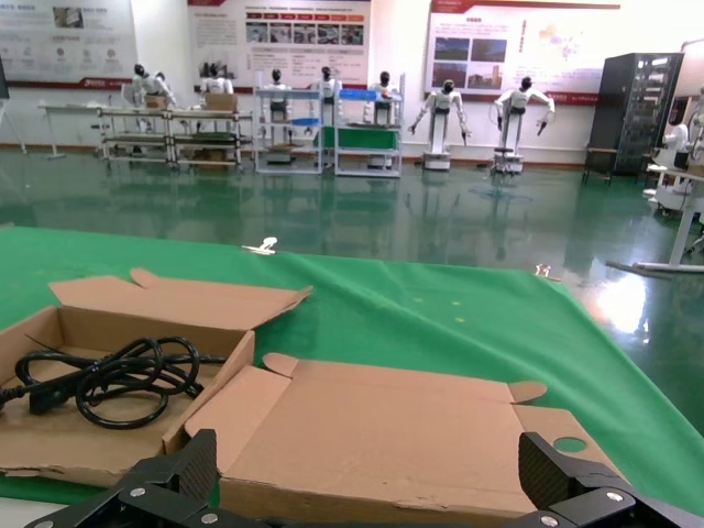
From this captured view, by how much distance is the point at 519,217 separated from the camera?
13.939 ft

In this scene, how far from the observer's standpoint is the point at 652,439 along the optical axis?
1.387 ft

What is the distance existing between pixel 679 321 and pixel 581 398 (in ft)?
8.168

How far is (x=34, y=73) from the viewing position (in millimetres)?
5815

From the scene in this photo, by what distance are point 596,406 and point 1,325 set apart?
2.431 ft

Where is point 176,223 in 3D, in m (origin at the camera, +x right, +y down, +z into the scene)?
(-1.549, -0.366, 3.753)

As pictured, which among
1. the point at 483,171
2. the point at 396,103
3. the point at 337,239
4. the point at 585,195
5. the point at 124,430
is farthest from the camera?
the point at 483,171

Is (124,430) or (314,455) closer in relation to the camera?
(314,455)

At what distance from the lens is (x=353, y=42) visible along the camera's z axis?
5.802 m

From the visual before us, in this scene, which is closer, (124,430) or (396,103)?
(124,430)

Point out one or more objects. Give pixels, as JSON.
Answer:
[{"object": "cord", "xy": [110, 380]}]

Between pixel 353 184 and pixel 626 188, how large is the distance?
11.432 ft

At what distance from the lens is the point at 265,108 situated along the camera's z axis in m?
5.819

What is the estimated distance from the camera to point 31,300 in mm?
633

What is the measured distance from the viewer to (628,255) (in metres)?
3.330

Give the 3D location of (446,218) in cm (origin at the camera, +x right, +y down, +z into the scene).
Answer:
(89.1, -45.9, 417.8)

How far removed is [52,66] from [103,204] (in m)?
3.083

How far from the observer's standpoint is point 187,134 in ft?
19.103
